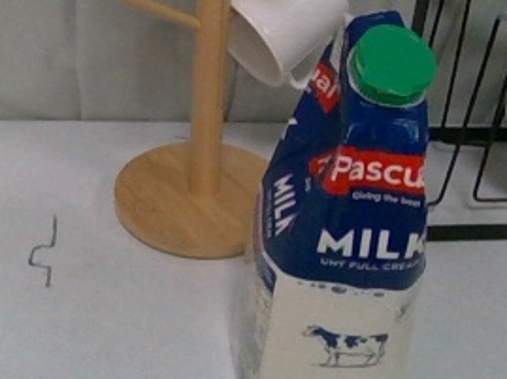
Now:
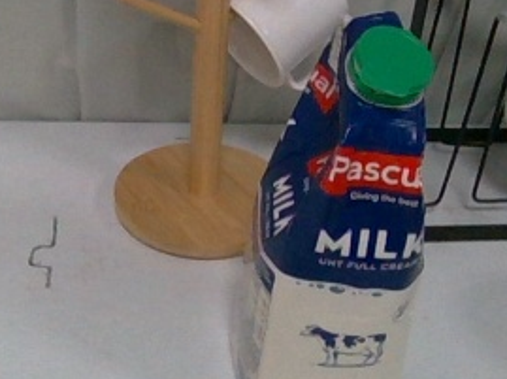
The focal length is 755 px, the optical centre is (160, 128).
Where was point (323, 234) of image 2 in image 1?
[324, 234]
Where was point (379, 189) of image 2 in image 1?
[382, 189]
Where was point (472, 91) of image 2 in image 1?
[473, 90]
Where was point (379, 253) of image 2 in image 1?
[381, 253]
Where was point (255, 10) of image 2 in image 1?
[256, 9]
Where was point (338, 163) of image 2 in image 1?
[340, 162]
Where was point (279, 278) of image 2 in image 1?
[281, 278]
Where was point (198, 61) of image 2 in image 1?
[199, 60]
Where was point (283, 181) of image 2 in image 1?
[284, 181]
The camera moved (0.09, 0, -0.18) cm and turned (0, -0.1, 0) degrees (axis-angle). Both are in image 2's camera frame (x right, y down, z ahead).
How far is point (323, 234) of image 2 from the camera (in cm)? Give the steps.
In image 1: (324, 234)
Lens distortion: small
Without the rotation = (324, 234) rotated by (0, 0.1, 0) degrees = (325, 234)
Disparity in x = 325 - 323 = 2 px, too small to triangulate
Depth ≈ 30.9 cm
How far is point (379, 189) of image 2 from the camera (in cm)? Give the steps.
In image 1: (382, 189)
Lens distortion: small
Without the rotation = (382, 189) rotated by (0, 0.1, 0) degrees = (383, 189)
Disparity in x = 383 - 379 = 4 px, too small to triangulate
Depth ≈ 29.8 cm
